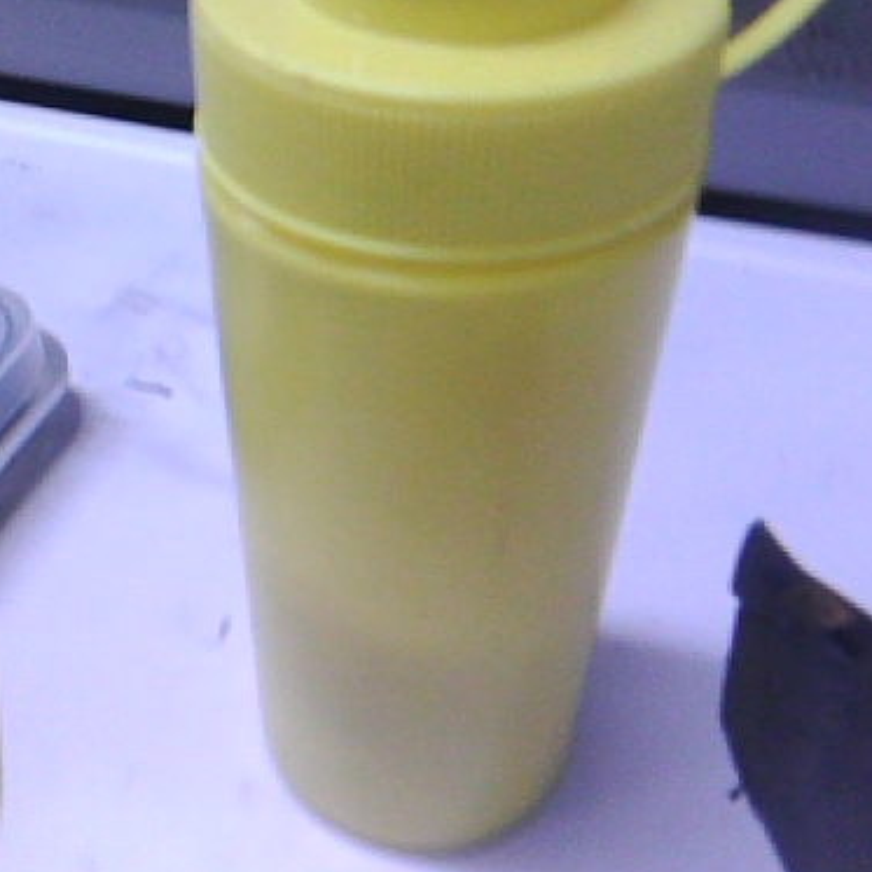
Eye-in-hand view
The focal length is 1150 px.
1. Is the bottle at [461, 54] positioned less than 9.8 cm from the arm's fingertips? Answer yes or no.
Yes.
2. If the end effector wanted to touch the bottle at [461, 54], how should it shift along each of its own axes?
1.1 cm right / 5.7 cm up / 2.3 cm forward.
